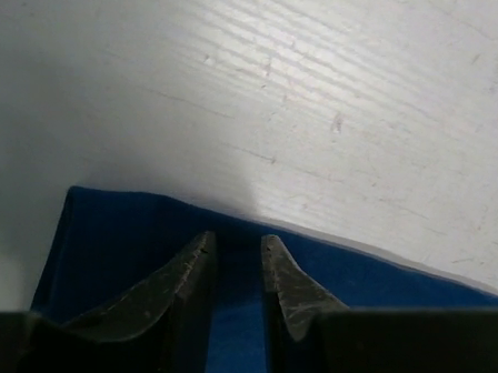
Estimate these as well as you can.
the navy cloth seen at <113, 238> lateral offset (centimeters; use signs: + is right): -4
